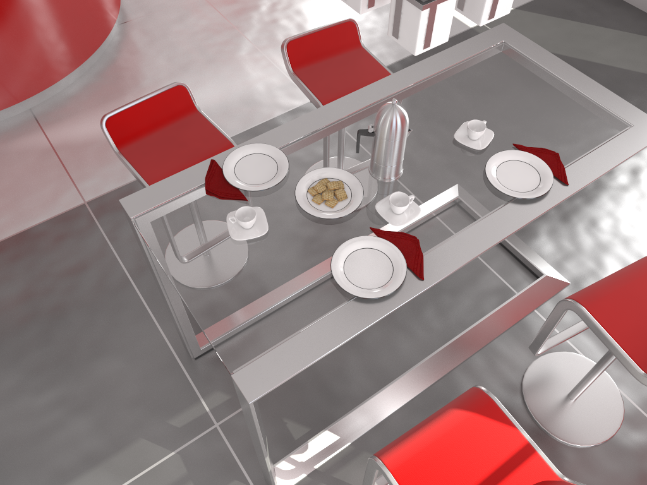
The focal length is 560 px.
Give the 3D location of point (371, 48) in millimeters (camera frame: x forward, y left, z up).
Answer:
(3901, -332, 1348)

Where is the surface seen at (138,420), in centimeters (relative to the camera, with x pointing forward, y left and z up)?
(235, 78, -74)

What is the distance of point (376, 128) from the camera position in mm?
1656

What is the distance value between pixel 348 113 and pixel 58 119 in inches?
89.9

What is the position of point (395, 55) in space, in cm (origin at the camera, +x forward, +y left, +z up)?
(386, -49, 129)

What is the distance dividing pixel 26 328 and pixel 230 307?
1578 mm

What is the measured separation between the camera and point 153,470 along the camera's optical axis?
7.30ft

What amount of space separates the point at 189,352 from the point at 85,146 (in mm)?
1586

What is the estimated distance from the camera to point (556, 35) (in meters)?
4.00

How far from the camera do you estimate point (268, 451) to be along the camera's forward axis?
6.22 feet

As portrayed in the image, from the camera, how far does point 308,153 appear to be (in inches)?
73.7

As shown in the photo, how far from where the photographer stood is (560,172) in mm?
1818

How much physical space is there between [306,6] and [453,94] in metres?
2.56

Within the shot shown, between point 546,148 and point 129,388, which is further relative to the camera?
point 129,388

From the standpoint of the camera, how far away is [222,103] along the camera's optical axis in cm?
355

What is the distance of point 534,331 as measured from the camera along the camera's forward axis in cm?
259

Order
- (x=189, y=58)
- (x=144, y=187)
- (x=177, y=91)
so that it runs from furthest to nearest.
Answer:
(x=189, y=58), (x=177, y=91), (x=144, y=187)

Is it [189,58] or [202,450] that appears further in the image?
[189,58]

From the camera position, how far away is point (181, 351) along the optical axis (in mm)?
2532

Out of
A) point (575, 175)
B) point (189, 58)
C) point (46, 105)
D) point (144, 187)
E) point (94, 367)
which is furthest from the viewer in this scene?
point (189, 58)

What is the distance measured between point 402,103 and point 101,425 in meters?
1.78

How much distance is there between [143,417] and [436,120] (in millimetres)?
1682
